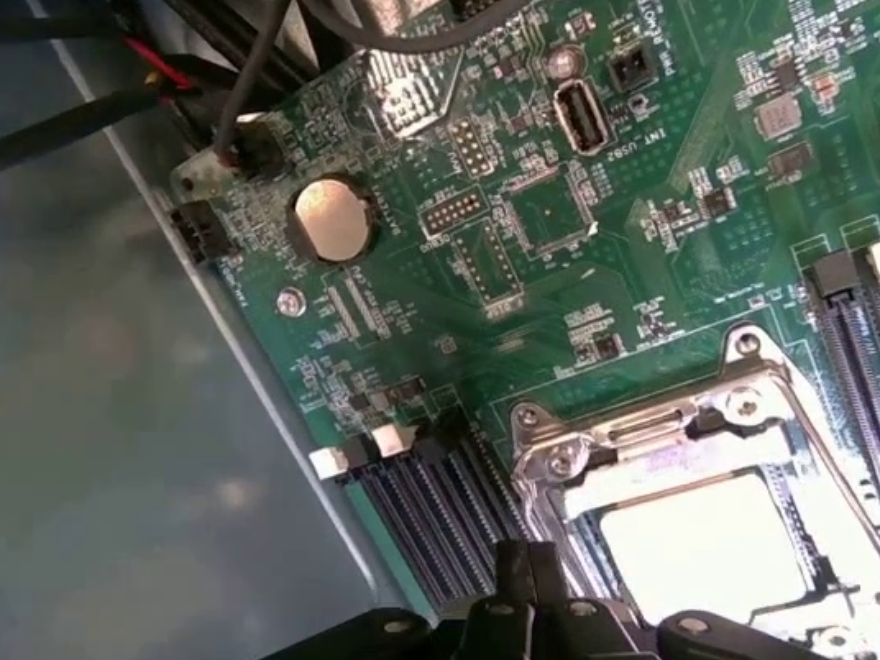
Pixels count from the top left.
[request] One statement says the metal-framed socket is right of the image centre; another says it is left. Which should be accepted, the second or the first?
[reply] the first
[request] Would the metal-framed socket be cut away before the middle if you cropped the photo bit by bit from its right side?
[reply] yes
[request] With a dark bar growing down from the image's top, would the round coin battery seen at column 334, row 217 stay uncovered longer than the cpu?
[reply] no
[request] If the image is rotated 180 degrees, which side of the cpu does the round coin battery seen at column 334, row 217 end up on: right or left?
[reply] right
